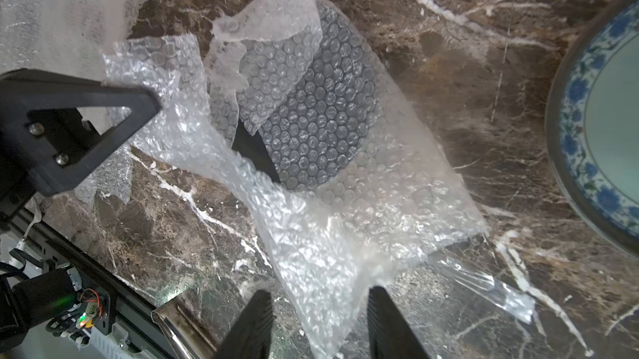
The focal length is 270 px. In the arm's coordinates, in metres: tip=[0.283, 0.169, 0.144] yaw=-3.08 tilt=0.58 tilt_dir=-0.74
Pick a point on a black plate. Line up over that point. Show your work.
Black plate: pixel (318, 101)
Spot straight below the gripper: (388, 208)
Gap right in the picture ≈ -0.044 m
Gap up in the picture ≈ 0.079 m
Picture right, in the arm's axes = (cos(yaw), sin(yaw)) = (cos(-3.08), sin(-3.08)) = (-0.998, -0.062)
Picture up, in the arm's axes = (-sin(yaw), cos(yaw)) = (0.062, -0.998)
Move = gap right · picture right + gap up · picture up = -0.044 · (-0.998, -0.062) + 0.079 · (0.062, -0.998) = (0.049, -0.076) m
Target = tip + move = (0.283, 0.169) + (0.049, -0.076) = (0.332, 0.093) m
Length of the move = √(0.049² + (-0.076)²) = 0.090 m
Lined up to begin with (within 0.02 m)? 0.090 ≥ 0.02, so no
